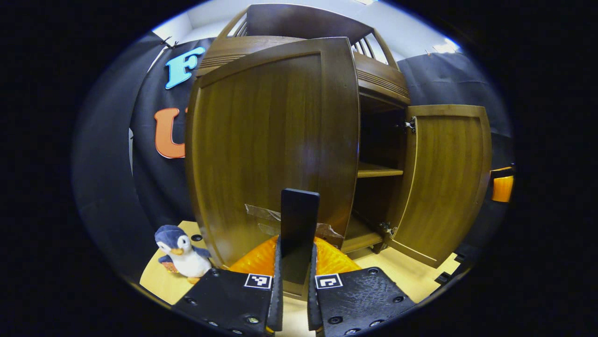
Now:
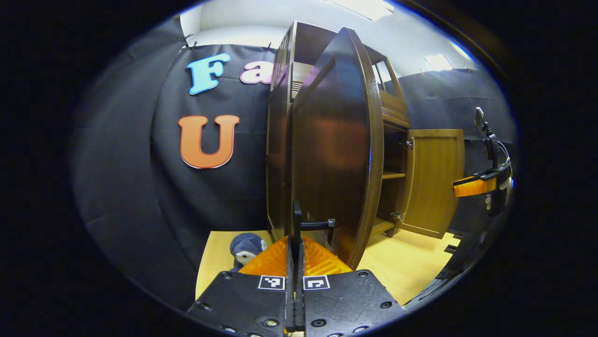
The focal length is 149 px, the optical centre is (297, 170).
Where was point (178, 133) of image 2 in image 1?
[154, 126]
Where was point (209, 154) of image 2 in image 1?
[178, 144]
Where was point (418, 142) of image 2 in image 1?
[422, 123]
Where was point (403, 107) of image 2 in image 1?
[399, 78]
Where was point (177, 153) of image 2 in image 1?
[153, 145]
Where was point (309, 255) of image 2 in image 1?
on the gripper
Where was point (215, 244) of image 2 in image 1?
hidden
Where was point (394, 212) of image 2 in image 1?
[384, 223]
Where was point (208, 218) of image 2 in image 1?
[180, 208]
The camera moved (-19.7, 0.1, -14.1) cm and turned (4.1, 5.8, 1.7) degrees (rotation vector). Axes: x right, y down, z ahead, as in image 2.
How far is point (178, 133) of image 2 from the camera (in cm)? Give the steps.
Same point in image 1: (154, 126)
Lens distortion: too large to triangulate
Depth ~ 54.8 cm
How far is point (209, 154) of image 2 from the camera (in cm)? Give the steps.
Same point in image 1: (178, 144)
Lens distortion: too large to triangulate
Depth ~ 63.6 cm
